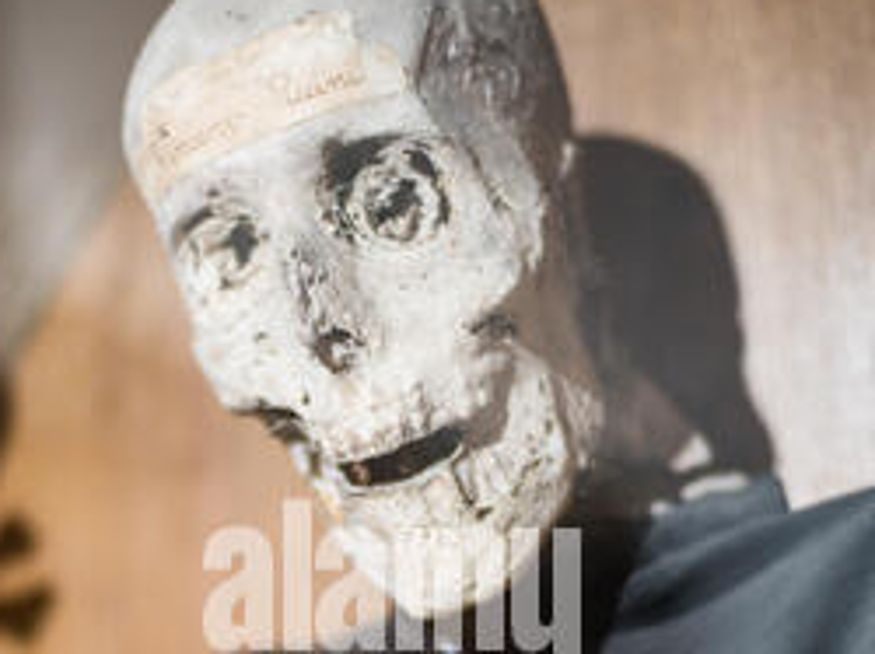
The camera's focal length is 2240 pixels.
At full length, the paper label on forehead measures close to 7.9cm.
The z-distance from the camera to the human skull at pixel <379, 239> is 67.6cm.
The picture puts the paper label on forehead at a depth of 66.5cm.
